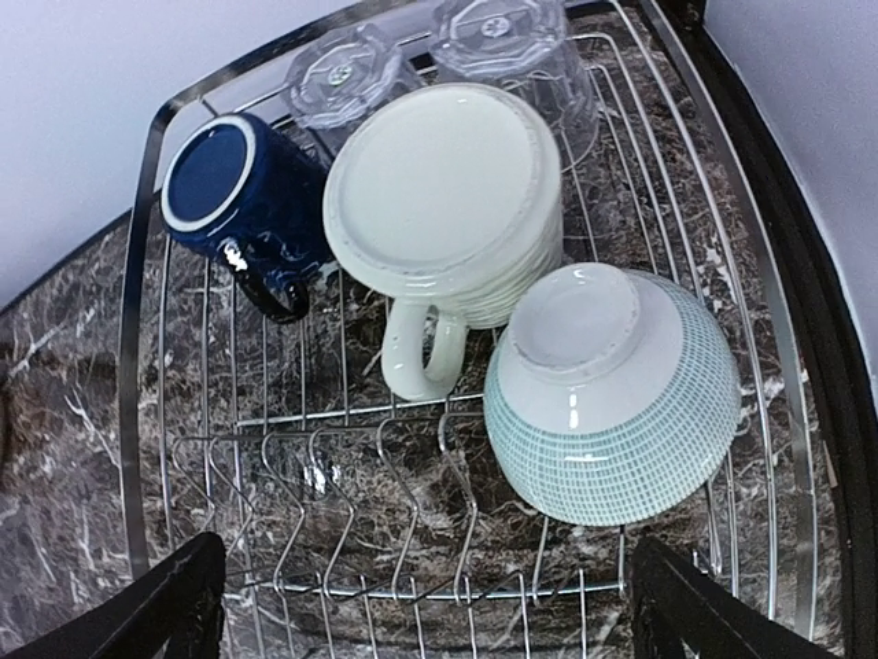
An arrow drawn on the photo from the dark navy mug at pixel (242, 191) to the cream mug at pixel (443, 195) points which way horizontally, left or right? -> right
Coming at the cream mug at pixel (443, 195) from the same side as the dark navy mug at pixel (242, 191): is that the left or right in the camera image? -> left
